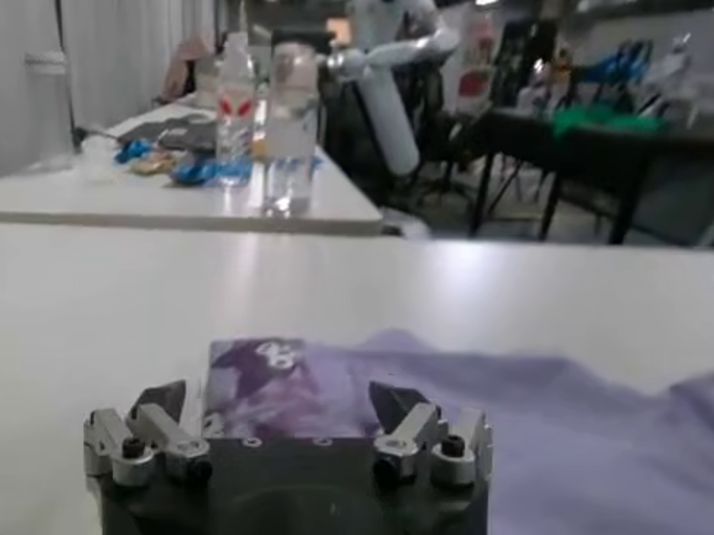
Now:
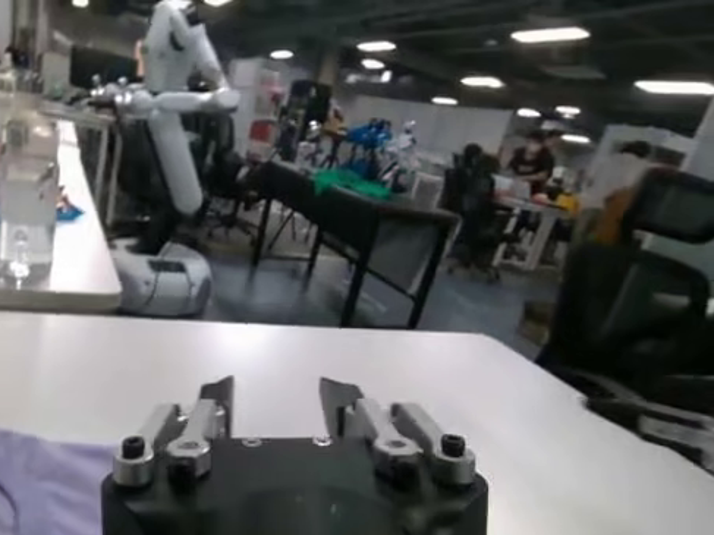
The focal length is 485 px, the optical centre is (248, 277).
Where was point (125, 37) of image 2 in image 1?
[315, 19]
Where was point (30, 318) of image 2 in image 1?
[302, 241]
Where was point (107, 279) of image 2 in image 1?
[363, 209]
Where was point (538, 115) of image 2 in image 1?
out of view
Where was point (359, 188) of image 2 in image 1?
[617, 123]
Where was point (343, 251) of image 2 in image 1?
[592, 204]
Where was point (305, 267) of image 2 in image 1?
[538, 228]
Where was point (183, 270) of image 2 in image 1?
[400, 233]
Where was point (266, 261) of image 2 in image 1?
[488, 223]
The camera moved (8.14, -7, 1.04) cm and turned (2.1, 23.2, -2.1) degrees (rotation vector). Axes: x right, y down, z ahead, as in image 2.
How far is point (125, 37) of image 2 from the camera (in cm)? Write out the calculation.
Match in image 1: (315, 19)
Lens distortion: small
Without the rotation = (315, 19) rotated by (-2.1, -23.2, 2.1) degrees = (125, 35)
Parallax in y = 35 − 37 = -2 px, too small to triangulate
Depth ≈ 584.0 cm
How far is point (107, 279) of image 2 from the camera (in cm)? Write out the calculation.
Match in image 1: (363, 209)
Lens distortion: small
Without the rotation = (363, 209) rotated by (-2.1, -23.2, 2.1) degrees = (166, 229)
Parallax in x = 166 − 107 = 59 px
Pixels from centre = 166 − 248 = -82 px
Depth = (focal length × move right − pixels from centre × move ahead) ÷ parallax = (485 × 8.14 − (-82) × 1.04) ÷ 59 = (3947.9 − (-85.28)) ÷ 59 = 4033.18 ÷ 59 = 68.4 cm
